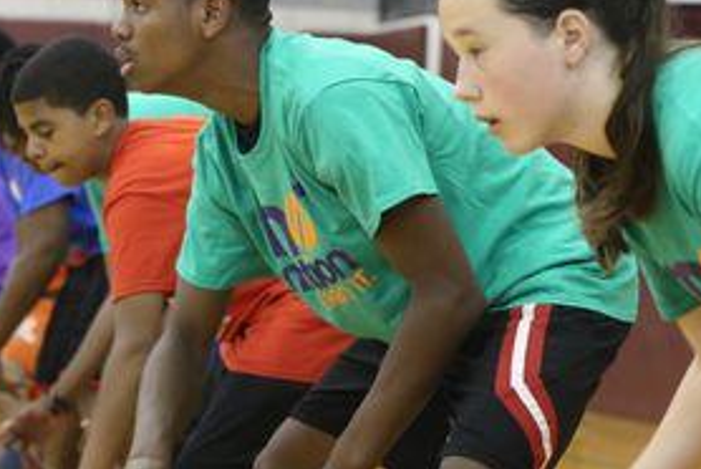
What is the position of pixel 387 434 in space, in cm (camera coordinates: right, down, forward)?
(6, 32, 349)

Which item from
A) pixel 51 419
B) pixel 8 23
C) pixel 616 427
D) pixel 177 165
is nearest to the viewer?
pixel 177 165

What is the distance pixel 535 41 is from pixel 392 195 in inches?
20.1

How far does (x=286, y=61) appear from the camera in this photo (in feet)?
12.6

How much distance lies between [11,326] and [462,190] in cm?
264

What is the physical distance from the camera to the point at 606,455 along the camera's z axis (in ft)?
39.0

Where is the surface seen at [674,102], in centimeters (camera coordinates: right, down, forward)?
(43, -18, 292)

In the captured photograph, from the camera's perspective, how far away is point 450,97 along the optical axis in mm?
3973

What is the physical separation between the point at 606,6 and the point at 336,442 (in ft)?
3.37

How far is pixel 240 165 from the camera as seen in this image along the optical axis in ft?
13.1

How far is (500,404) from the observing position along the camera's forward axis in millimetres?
3686

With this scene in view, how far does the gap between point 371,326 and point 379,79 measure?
1.59 ft

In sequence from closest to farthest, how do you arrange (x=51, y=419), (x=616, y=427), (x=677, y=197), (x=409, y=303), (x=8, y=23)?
1. (x=677, y=197)
2. (x=409, y=303)
3. (x=51, y=419)
4. (x=616, y=427)
5. (x=8, y=23)

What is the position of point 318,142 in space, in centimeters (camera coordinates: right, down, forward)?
(-5, -16, 366)

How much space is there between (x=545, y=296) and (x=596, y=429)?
9661 millimetres

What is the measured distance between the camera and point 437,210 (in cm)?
358

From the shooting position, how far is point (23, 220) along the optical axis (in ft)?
20.8

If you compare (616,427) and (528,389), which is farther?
(616,427)

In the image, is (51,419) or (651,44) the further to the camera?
(51,419)

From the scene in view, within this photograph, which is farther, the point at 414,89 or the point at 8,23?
the point at 8,23

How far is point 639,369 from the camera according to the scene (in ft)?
45.3

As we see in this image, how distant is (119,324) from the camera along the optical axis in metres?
4.64

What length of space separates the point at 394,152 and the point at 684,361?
9797 mm
